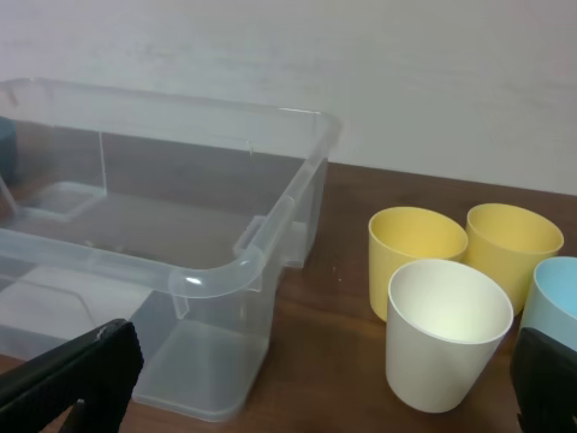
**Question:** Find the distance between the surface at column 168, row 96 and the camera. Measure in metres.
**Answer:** 0.411m, roughly.

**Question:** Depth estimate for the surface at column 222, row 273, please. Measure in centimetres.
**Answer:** Approximately 17.7cm.

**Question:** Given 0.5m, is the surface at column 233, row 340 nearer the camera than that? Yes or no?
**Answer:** Yes.

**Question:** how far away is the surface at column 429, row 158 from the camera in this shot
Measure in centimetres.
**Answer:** The depth is 56.3cm.

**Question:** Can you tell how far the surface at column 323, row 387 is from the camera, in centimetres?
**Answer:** 27.5cm, roughly.

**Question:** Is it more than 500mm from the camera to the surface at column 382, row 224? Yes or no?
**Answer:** No.

